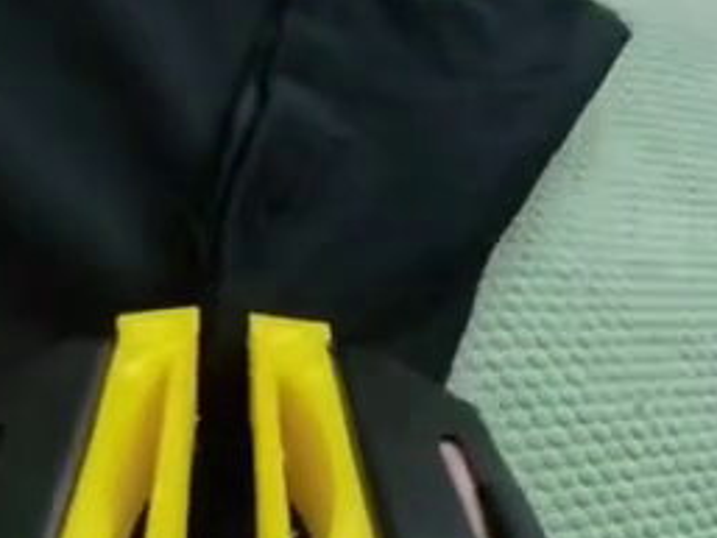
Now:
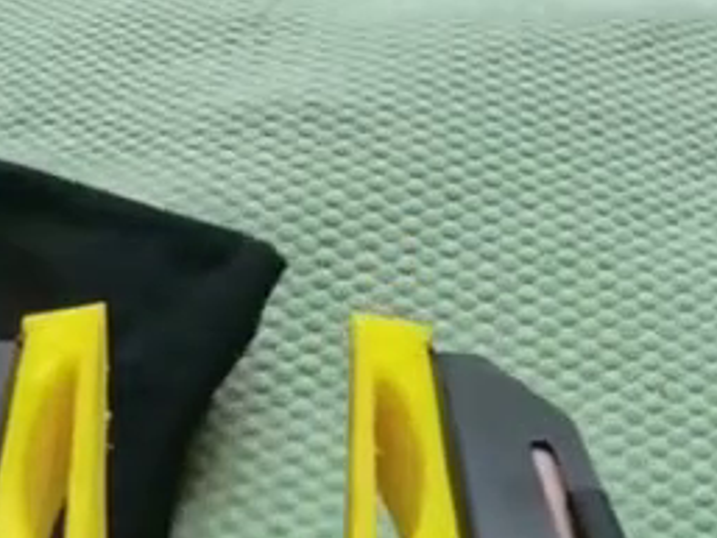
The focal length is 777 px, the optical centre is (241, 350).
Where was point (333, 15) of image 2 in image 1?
out of view
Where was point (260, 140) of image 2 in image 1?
out of view
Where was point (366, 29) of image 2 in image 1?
out of view
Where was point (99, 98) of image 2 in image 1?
out of view
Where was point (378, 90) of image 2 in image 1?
out of view
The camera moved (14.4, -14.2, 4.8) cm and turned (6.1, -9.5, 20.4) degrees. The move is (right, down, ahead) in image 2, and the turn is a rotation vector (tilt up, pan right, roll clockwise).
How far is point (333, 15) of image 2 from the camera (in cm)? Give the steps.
Match in image 1: out of view, so can't triangulate
Depth ≈ 33.5 cm
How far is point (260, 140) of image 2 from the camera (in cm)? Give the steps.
Match in image 1: out of view, so can't triangulate
Depth ≈ 29.2 cm
